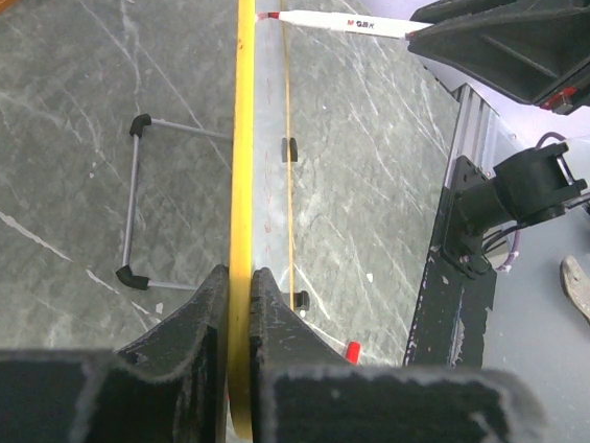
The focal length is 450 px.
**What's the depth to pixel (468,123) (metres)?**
0.770 m.

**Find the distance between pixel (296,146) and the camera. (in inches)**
Close to 20.1 in.

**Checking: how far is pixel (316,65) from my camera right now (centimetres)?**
Estimated at 58.9 cm.

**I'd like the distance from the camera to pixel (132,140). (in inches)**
That's 15.4 in.

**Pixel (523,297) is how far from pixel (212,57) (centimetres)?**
Somewhere around 54.7 cm.

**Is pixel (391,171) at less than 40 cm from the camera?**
no

